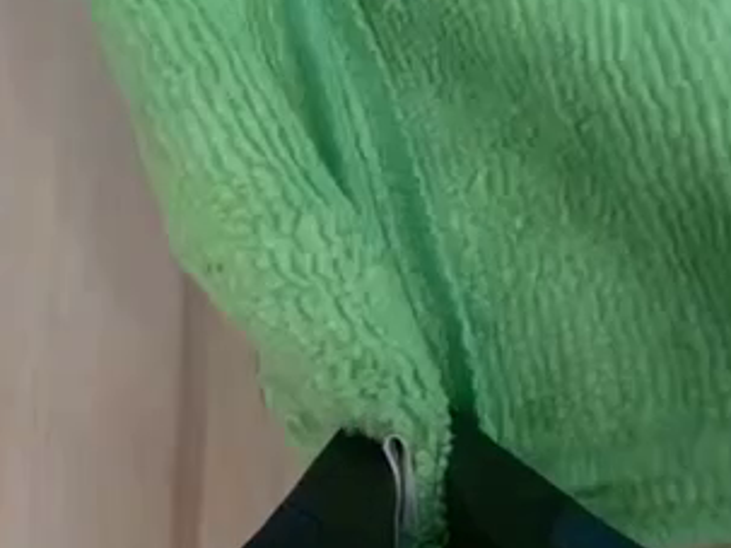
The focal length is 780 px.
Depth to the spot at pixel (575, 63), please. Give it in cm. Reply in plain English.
The z-distance from the camera to the spot at pixel (575, 63) is 11 cm.
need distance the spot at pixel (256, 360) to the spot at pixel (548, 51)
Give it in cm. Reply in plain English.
The direct distance between the spot at pixel (256, 360) and the spot at pixel (548, 51) works out to 6 cm.
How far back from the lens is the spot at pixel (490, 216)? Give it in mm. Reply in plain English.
Along the camera's viewing axis, the spot at pixel (490, 216) is 115 mm out.
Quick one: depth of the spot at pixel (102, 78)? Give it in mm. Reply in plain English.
The distance from the camera to the spot at pixel (102, 78) is 150 mm.
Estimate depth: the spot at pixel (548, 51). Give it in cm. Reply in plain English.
Looking through the camera, the spot at pixel (548, 51) is about 11 cm away.
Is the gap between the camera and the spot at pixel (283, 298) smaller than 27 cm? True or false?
true
